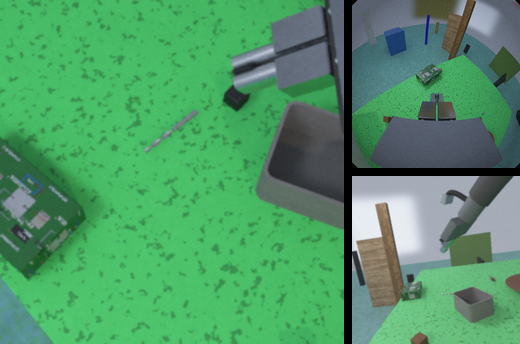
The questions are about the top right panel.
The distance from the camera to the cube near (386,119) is 237 mm.
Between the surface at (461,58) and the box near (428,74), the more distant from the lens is the surface at (461,58).
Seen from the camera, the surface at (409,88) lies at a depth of 364 mm.
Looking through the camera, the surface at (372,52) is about 1549 mm away.
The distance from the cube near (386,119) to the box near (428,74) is 309 mm.
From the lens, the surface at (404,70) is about 1306 mm away.
